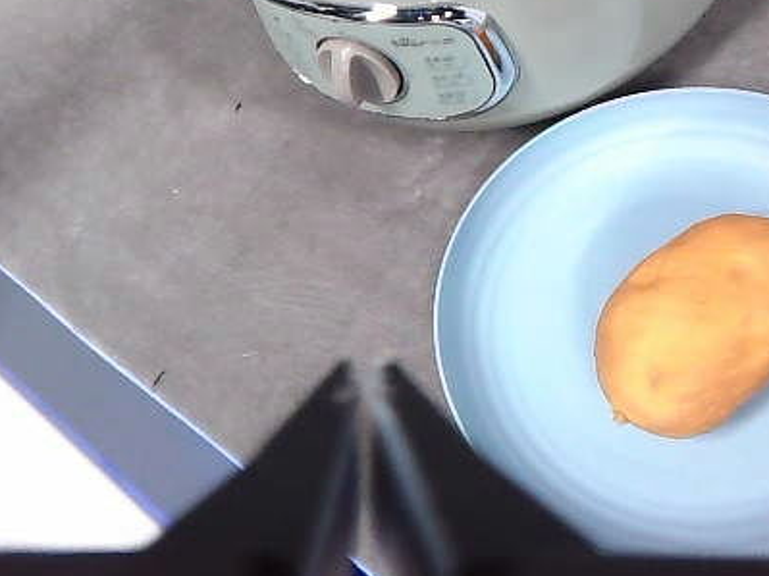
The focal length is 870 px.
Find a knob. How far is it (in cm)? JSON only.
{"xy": [361, 74], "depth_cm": 36.7}
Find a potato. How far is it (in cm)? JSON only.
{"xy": [712, 313], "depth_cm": 30.4}
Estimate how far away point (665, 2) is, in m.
0.36
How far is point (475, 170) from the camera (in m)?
0.43
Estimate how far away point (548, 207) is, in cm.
39.8
